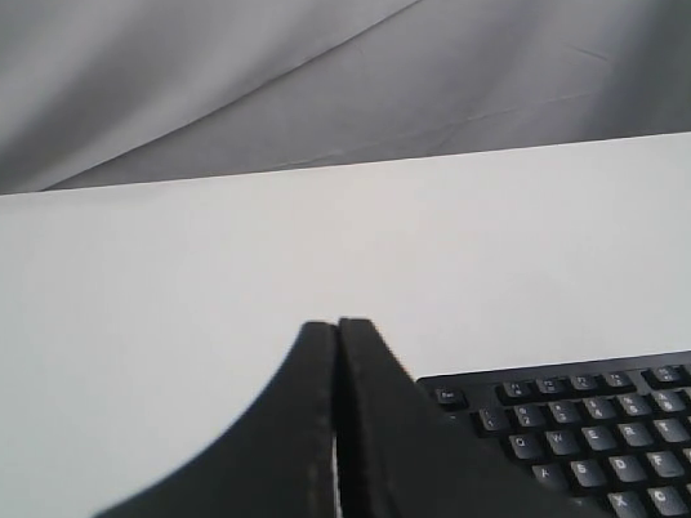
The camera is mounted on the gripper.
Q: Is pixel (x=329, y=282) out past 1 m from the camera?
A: No.
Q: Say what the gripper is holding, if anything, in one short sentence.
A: The gripper does not appear to be holding anything.
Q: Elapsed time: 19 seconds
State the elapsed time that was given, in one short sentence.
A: The elapsed time is 19 seconds.
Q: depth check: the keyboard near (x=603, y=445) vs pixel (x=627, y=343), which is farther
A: Pixel (x=627, y=343).
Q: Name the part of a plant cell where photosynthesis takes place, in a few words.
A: The chloroplast
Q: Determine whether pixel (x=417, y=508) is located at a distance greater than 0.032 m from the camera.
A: Yes.
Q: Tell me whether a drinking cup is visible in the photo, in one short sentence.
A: No, there is no drinking cup in view.
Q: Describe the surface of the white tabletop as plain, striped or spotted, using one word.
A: Plain
